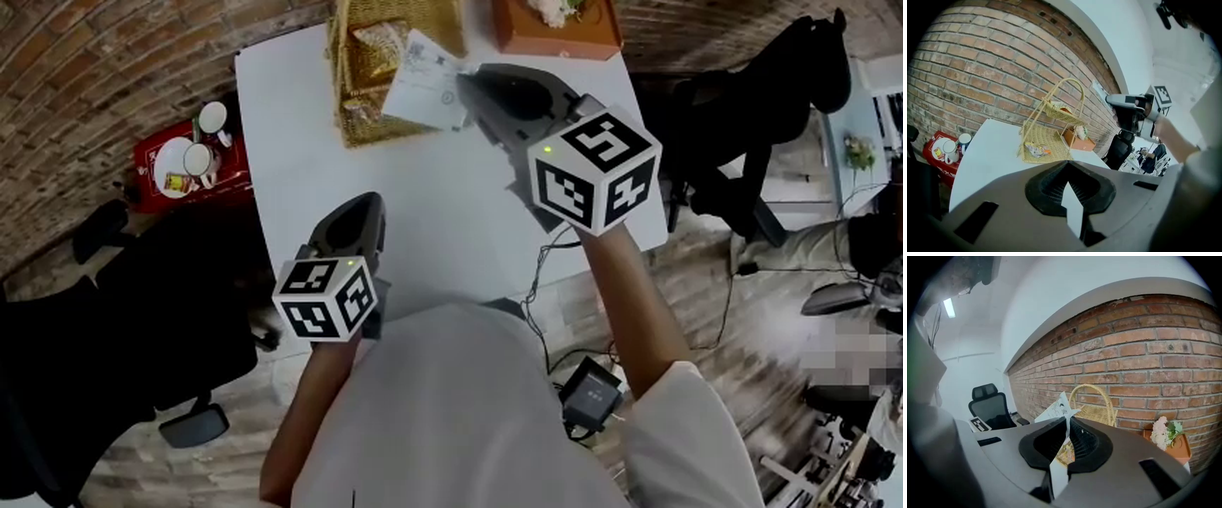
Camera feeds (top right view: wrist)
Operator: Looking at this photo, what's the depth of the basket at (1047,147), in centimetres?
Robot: Roughly 28 centimetres.
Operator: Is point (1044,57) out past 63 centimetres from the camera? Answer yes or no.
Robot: No.
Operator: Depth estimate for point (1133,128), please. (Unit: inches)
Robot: It's roughly 7 inches from the lens.
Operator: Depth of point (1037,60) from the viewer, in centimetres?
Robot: Roughly 28 centimetres.
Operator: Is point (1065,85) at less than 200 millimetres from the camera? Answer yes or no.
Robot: No.
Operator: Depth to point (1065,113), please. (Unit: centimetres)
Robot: About 20 centimetres.
